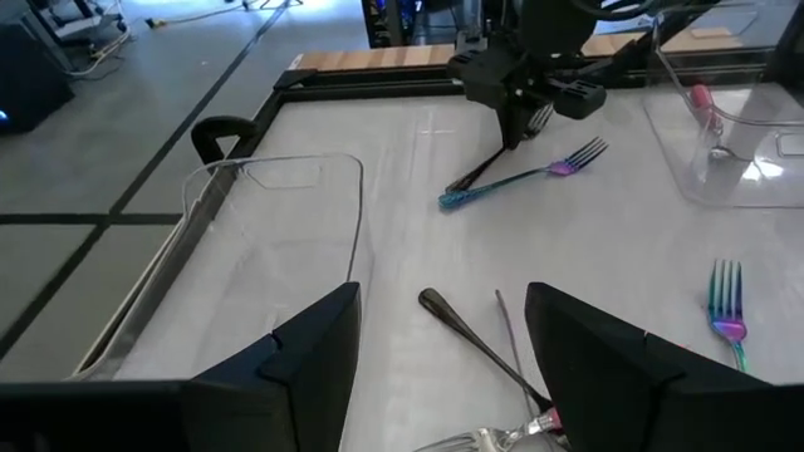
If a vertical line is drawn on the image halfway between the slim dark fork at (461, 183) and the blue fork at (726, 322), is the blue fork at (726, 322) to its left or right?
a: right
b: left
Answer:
a: right
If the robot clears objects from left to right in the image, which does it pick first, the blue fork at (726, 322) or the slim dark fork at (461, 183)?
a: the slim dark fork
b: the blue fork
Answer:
a: the slim dark fork
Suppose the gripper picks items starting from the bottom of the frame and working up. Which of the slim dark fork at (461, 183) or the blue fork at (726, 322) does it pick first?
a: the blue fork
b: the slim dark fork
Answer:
a: the blue fork
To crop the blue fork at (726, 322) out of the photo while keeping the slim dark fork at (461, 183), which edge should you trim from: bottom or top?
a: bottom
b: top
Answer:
a: bottom
